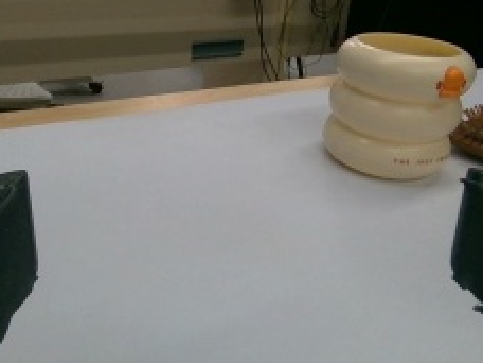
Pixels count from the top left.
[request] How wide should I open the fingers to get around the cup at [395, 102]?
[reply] around 95mm
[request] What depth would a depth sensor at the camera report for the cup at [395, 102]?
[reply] around 338mm
